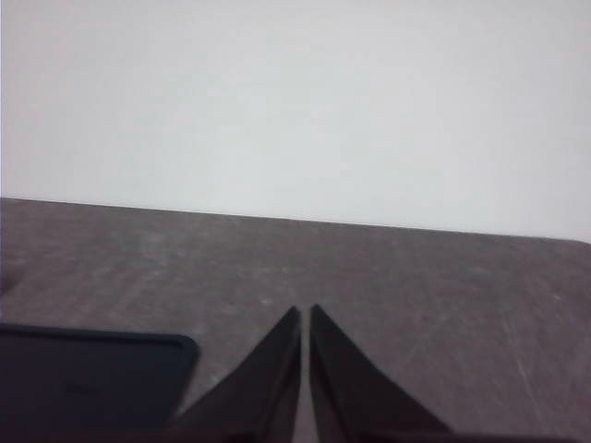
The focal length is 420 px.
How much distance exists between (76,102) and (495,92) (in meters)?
0.67

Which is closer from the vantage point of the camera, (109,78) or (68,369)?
(68,369)

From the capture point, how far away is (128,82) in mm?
664

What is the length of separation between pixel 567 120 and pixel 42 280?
30.91 inches

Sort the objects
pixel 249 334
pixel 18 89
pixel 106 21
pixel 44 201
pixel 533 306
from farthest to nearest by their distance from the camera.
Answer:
pixel 44 201 → pixel 18 89 → pixel 106 21 → pixel 533 306 → pixel 249 334

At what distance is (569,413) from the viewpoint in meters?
0.36

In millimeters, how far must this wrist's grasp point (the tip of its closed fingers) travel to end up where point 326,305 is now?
382

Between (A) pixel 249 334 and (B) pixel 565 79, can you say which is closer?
(A) pixel 249 334

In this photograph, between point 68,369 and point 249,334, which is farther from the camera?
point 249,334

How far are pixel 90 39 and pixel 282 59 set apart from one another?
296 millimetres

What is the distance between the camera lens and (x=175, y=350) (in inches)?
15.67

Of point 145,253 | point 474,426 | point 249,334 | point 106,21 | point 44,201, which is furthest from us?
point 44,201

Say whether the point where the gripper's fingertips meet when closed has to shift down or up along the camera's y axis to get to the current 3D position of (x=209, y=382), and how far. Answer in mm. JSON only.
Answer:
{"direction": "down", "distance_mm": 114}

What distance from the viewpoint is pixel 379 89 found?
0.66 meters

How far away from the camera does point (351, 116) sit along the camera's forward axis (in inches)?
26.46

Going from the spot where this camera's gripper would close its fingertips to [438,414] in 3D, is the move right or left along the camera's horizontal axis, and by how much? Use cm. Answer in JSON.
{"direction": "right", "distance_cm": 11.3}

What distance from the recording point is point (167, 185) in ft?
2.38

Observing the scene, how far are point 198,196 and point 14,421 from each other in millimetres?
465

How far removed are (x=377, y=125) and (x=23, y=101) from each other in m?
0.58

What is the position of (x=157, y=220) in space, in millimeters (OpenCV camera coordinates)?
(-246, 0, 704)

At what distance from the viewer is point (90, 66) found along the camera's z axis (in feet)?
2.16

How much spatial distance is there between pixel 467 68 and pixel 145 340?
582mm

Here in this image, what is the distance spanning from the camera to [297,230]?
70.5 centimetres

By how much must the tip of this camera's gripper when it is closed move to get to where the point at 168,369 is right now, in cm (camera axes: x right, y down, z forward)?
(-12.1, 10.4, 25.0)

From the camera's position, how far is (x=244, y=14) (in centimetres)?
62.0

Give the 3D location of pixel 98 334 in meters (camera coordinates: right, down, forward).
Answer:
(-0.200, 0.112, 0.409)

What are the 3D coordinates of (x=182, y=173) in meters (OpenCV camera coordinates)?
(-0.207, -0.081, 0.717)
